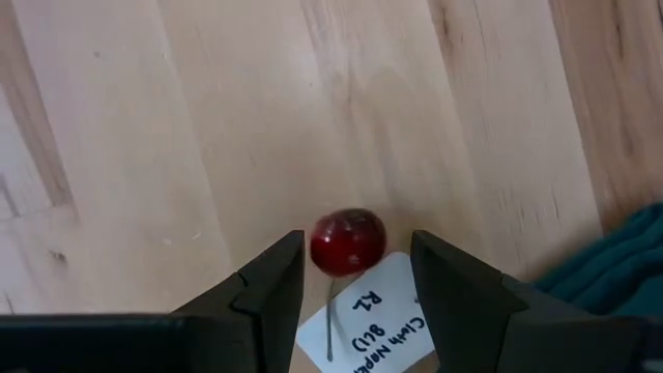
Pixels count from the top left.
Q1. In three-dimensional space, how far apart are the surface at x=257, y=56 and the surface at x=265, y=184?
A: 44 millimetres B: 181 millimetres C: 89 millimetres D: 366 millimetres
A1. A: 44 millimetres

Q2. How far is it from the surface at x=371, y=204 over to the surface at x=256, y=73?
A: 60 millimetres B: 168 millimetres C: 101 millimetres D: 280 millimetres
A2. A: 60 millimetres

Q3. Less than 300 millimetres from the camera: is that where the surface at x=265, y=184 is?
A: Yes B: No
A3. A: Yes

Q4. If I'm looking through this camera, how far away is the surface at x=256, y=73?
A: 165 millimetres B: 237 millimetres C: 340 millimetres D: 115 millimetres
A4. D: 115 millimetres

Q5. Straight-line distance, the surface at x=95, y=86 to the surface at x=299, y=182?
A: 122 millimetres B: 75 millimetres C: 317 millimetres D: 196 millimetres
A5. B: 75 millimetres

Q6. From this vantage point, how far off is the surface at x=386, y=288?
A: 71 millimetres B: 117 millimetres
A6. B: 117 millimetres

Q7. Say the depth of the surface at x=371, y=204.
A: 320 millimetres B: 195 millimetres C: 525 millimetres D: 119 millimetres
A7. D: 119 millimetres

